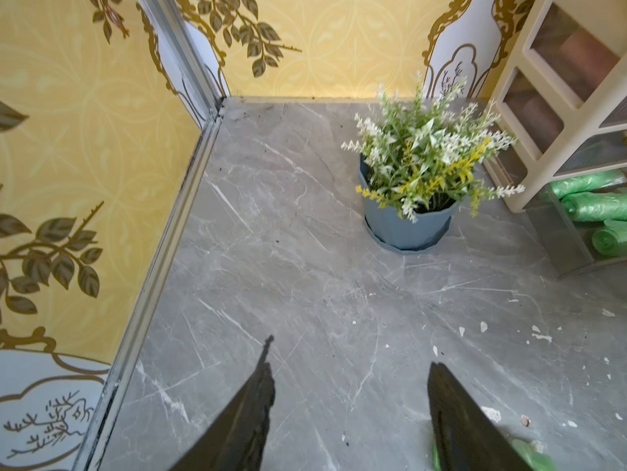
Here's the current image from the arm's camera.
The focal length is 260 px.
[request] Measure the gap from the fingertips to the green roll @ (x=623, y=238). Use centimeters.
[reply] 43.9
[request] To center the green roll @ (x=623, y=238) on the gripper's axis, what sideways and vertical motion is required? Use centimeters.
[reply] right: 36.1 and down: 7.8
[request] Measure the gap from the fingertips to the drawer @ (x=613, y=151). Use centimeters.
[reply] 42.5
